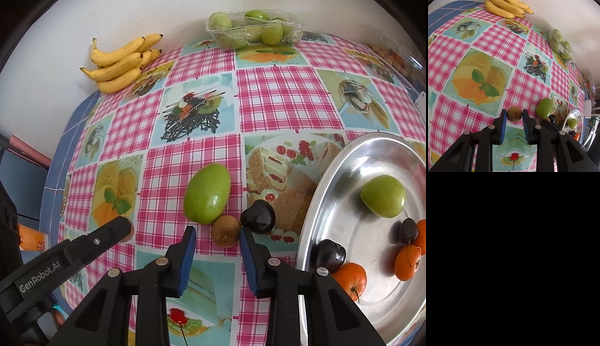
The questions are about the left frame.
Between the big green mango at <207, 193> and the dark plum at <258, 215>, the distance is 4.3 cm.
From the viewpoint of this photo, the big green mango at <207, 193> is 12.9 cm away.
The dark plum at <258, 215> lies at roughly 12.3 cm from the camera.
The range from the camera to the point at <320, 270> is 6.6 cm.
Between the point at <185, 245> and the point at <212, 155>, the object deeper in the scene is the point at <212, 155>.
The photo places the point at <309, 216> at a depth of 9.8 cm.
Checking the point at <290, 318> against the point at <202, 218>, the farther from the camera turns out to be the point at <202, 218>.
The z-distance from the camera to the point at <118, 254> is 17.3 cm.
